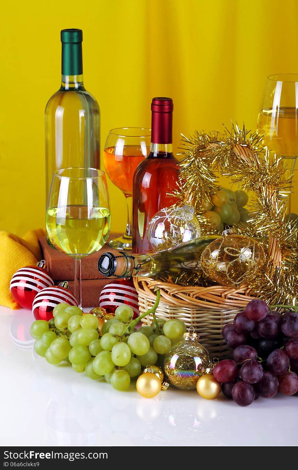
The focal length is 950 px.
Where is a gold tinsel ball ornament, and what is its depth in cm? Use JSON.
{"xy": [232, 259], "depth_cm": 110.9}
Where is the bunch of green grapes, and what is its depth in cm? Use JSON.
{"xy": [108, 347], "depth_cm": 105.5}
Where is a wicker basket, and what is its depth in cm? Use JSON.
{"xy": [207, 299], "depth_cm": 109.6}
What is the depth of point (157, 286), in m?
1.130
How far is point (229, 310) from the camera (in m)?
1.107
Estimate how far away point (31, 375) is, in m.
1.116
